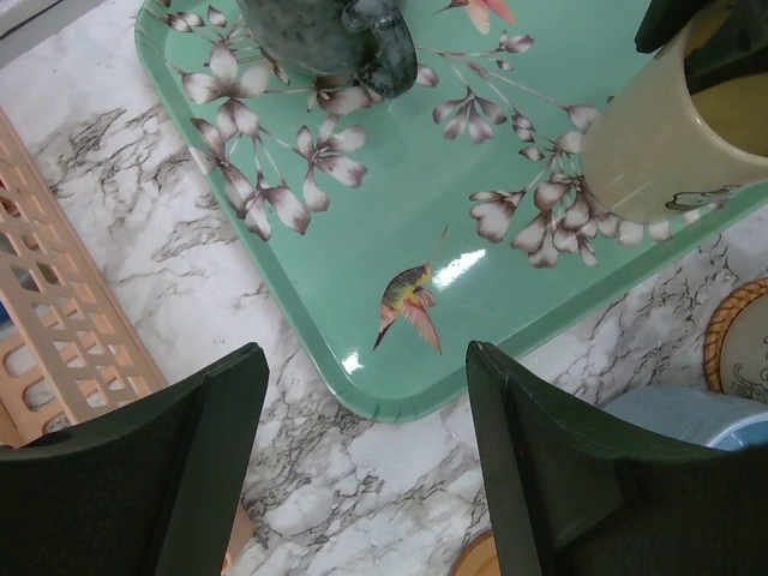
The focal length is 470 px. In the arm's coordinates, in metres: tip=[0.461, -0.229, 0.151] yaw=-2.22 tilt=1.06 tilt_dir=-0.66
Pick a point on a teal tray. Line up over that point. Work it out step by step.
Teal tray: pixel (340, 185)
Where the gripper would land: (372, 366)
Offset right in the picture ≈ -0.019 m
Offset up in the picture ≈ 0.109 m
Picture right, in the arm's axes = (cos(yaw), sin(yaw)) = (cos(-2.22), sin(-2.22)) = (-0.605, -0.797)
Picture up, in the arm's axes = (-sin(yaw), cos(yaw)) = (0.797, -0.605)
Move = offset right · picture right + offset up · picture up = -0.019 · (-0.605, -0.797) + 0.109 · (0.797, -0.605) = (0.098, -0.051) m
New position = tip + move = (0.461, -0.229) + (0.098, -0.051) = (0.559, -0.280) m
Length of the move = √(0.098² + (-0.051)²) = 0.110 m
Already lined up (within 0.02 m)? 0.110 ≥ 0.02, so no
